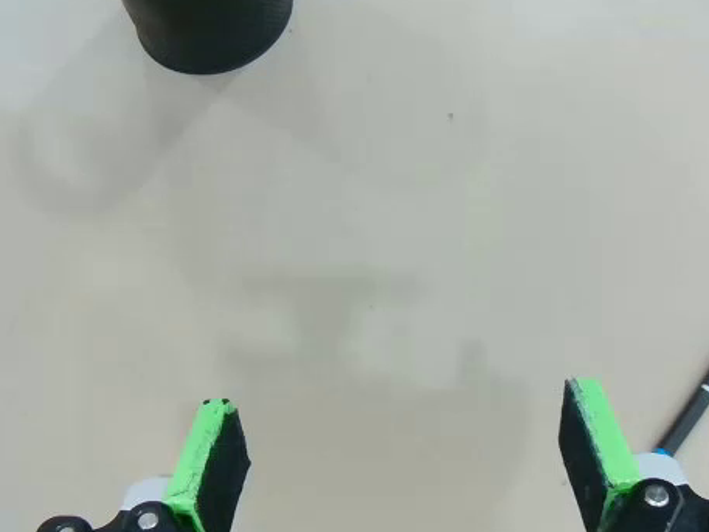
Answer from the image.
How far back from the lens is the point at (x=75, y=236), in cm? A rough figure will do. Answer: 24 centimeters
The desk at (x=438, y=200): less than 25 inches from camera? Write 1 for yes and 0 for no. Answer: 1
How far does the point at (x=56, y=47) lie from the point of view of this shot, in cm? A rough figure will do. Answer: 25 centimeters
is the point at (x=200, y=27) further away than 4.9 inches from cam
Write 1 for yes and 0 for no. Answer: 1
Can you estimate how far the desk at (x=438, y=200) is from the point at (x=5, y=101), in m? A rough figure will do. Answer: 0.23 meters
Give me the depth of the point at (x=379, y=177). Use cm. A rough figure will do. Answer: 25 centimeters
